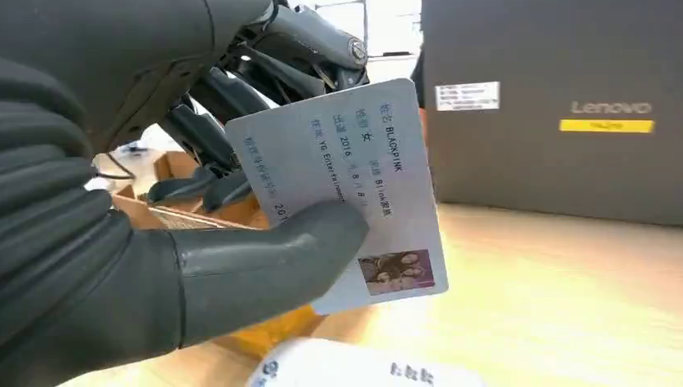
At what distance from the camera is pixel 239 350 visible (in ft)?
0.79

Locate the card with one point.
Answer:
[355,189]

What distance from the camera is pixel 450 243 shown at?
1.180 ft

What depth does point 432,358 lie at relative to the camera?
0.22 meters

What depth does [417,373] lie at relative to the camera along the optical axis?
0.18 meters

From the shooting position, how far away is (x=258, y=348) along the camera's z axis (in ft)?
0.74
